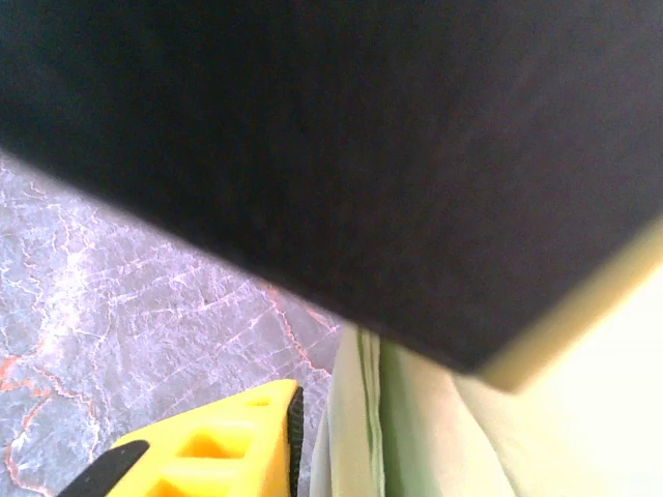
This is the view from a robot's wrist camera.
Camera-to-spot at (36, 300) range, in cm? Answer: ~16.5 cm
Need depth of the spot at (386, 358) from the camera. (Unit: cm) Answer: ~8.1 cm
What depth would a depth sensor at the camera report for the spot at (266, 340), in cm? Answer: ~16.5 cm
